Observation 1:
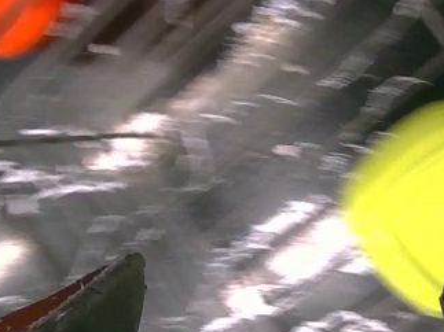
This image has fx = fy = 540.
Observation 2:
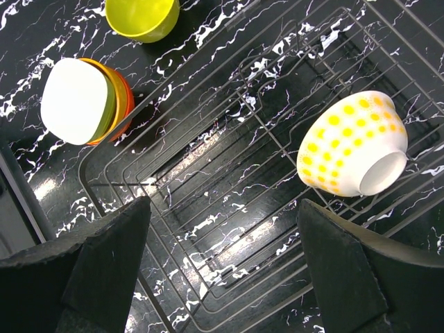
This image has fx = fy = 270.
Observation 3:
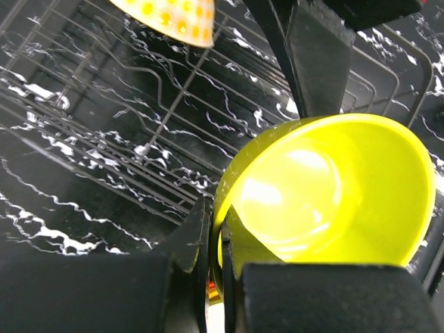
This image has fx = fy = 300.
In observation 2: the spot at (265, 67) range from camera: 386 millimeters.
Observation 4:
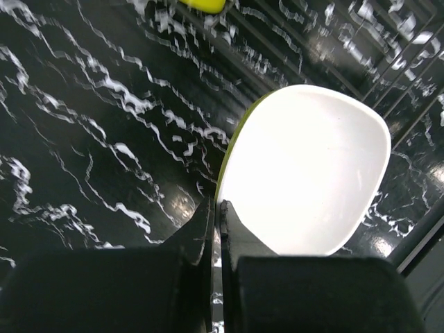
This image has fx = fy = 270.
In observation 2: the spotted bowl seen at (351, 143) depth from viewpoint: 245 millimeters.
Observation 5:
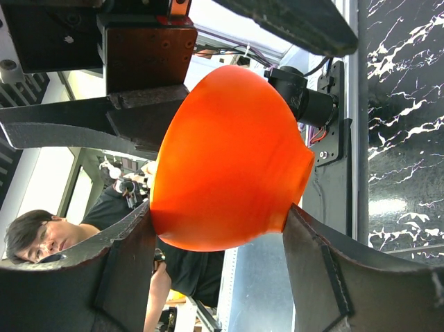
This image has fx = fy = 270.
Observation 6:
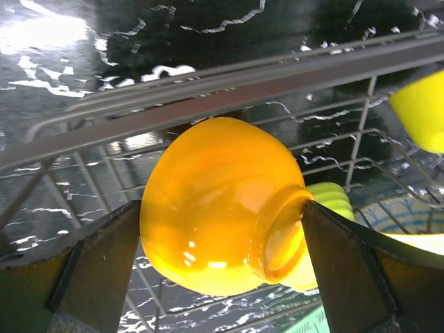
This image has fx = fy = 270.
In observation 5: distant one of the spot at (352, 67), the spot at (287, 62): The spot at (287, 62).
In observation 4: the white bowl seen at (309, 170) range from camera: 158 millimeters.
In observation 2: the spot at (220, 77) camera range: 401 millimeters.
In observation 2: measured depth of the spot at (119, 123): 300 millimeters.
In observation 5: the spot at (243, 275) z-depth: 736 millimeters.
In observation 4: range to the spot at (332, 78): 345 millimeters.
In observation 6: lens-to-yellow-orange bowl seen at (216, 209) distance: 119 millimeters.
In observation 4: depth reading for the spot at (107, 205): 333 millimeters.
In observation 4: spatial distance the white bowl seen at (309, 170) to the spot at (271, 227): 41 millimeters.
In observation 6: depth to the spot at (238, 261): 122 millimeters.
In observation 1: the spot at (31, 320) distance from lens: 103 millimeters.
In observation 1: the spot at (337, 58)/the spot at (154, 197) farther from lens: The spot at (154, 197).
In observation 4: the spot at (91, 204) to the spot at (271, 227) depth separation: 168 millimeters.
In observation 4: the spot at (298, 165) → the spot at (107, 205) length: 261 millimeters.
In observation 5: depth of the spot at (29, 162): 3734 millimeters.
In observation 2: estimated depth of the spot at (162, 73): 423 millimeters.
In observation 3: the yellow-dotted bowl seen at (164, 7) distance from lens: 251 millimeters.
